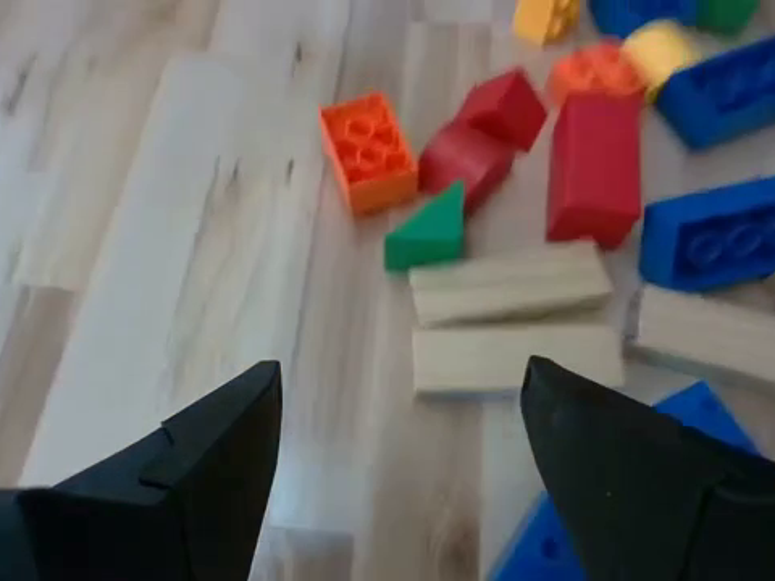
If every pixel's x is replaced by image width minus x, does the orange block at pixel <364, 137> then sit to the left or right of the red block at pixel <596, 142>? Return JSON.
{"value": "right"}
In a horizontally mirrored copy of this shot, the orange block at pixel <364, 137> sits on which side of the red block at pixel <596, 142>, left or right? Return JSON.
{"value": "right"}
